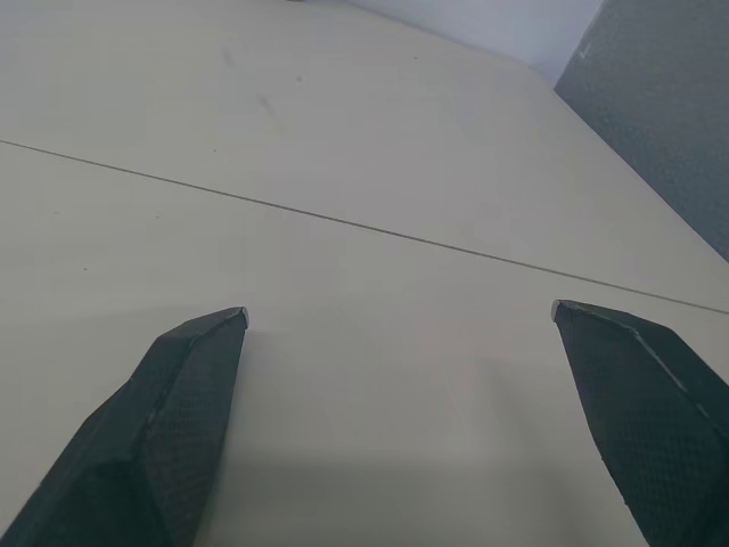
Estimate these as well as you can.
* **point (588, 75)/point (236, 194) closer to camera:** point (236, 194)
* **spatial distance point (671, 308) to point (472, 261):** 11.3 centimetres
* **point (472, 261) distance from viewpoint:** 18.8 centimetres
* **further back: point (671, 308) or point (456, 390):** point (671, 308)
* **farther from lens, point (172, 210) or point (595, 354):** point (172, 210)
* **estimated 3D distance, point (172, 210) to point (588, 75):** 59.5 centimetres
